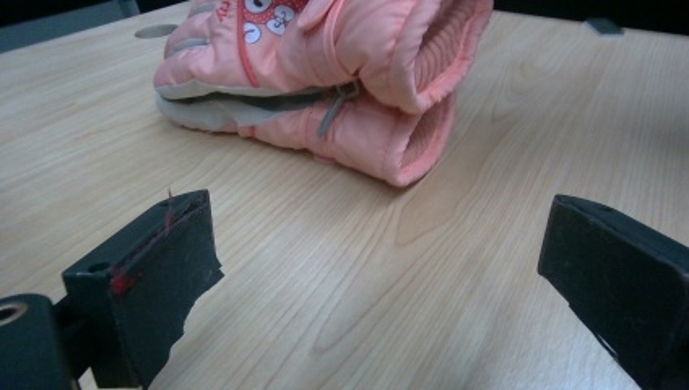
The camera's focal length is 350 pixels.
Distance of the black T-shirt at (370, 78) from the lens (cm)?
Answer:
I can't see the black T-shirt here.
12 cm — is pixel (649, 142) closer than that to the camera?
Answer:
no
